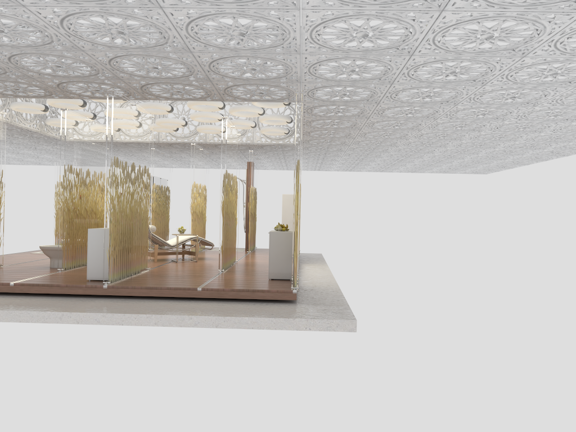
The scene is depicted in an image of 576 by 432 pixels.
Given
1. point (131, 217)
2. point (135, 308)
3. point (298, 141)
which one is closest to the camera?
point (135, 308)

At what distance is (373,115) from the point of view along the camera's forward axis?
348 inches

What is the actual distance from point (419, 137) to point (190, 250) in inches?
231

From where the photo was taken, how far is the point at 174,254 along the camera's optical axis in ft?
34.1

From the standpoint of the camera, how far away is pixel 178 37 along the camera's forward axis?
516cm

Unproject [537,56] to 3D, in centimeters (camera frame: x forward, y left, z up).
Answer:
(551, -275, 176)

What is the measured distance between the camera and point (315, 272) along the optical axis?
33.1ft

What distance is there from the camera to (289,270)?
7494 mm

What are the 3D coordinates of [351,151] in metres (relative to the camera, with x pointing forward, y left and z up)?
(13.89, -1.76, 1.79)

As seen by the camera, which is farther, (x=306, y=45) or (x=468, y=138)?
(x=468, y=138)

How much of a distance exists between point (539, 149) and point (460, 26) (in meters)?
9.29

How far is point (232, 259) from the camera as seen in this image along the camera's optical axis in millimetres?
9338

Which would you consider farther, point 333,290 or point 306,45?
point 333,290

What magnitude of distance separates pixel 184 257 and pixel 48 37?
6.47 m

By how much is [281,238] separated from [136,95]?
3.19 m

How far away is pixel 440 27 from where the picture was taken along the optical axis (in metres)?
4.77

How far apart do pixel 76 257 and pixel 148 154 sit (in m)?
2.16

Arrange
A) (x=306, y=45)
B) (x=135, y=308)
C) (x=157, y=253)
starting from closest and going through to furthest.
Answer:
(x=306, y=45) < (x=135, y=308) < (x=157, y=253)

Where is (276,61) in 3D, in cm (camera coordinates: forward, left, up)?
(587, 14, 182)

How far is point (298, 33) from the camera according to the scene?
4.97 meters

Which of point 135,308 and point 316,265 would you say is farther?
point 316,265

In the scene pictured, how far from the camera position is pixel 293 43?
17.3 feet

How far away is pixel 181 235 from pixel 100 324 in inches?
171
